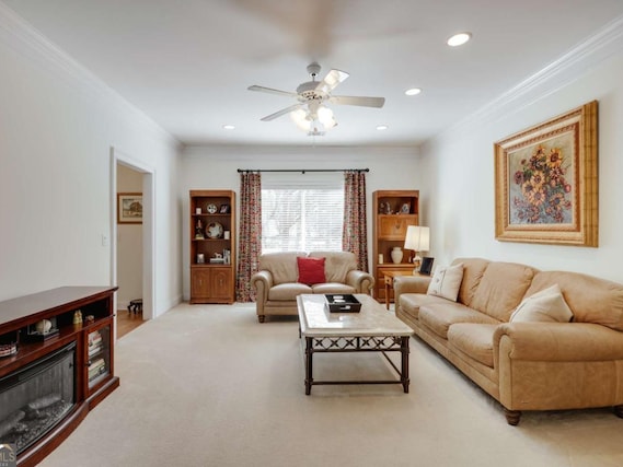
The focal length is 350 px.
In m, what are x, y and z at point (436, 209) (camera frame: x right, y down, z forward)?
(2.03, -0.39, 5.74)

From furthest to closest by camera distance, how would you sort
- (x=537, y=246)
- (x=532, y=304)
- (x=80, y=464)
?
1. (x=537, y=246)
2. (x=532, y=304)
3. (x=80, y=464)

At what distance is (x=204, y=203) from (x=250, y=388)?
409cm

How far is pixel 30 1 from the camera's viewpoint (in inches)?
83.3

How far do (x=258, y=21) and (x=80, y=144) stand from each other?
2004mm

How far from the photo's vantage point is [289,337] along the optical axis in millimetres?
4074

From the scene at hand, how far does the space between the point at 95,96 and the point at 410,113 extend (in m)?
3.56

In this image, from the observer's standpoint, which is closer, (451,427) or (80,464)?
(80,464)

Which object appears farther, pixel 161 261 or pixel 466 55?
pixel 161 261

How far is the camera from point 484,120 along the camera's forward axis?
14.1ft

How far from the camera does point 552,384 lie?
2298 millimetres

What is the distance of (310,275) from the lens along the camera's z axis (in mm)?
5188

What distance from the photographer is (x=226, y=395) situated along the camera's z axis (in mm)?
2622

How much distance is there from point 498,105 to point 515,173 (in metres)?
0.84

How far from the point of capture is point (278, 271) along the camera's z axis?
5.29 metres

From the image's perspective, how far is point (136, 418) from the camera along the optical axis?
2.29 metres

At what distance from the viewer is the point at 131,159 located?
4.08 meters

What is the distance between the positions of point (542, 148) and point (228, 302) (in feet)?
15.5

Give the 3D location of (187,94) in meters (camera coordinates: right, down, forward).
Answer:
(-1.35, -1.51, 3.69)

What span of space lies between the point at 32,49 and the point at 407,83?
3.22m

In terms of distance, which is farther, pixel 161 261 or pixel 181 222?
pixel 181 222

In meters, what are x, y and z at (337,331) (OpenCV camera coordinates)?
(0.20, 0.75, 2.64)

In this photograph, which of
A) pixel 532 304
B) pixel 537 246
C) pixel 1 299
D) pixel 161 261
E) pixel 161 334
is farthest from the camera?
pixel 161 261
